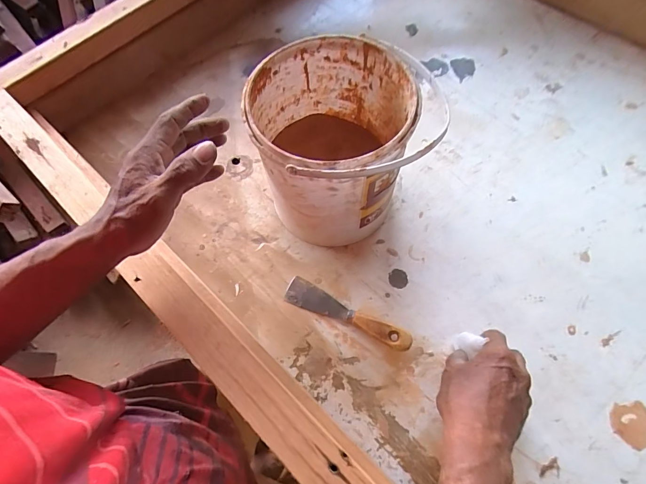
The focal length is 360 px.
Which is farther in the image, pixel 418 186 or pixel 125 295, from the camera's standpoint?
pixel 125 295

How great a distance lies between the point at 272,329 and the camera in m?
0.466

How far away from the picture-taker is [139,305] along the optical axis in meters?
1.340

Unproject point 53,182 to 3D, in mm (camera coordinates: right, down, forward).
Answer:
(-331, -74, 444)

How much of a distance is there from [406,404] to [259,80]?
405mm

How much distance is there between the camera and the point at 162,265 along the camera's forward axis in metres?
0.398

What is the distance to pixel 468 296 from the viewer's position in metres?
0.475

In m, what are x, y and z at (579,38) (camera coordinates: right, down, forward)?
(0.456, -0.363, 0.643)

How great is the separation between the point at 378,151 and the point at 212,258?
0.292m

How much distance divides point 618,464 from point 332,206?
420 millimetres

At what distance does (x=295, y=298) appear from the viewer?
478mm

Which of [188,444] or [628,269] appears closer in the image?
[188,444]

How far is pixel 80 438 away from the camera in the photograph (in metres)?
0.247

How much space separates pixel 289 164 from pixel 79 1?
1.890m

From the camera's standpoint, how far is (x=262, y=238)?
0.519m

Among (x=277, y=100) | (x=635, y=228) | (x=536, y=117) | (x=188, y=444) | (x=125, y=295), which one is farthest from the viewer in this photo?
(x=125, y=295)

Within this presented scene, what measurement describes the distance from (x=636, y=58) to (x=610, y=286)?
0.446 metres

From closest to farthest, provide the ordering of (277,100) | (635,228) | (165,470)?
(165,470) → (277,100) → (635,228)

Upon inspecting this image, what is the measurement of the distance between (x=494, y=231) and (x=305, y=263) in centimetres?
27.1

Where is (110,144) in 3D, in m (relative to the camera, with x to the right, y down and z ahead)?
(-0.350, -0.160, 0.594)

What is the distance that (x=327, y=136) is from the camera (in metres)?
0.508

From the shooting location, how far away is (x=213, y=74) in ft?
2.185

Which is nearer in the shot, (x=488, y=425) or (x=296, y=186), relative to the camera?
(x=488, y=425)
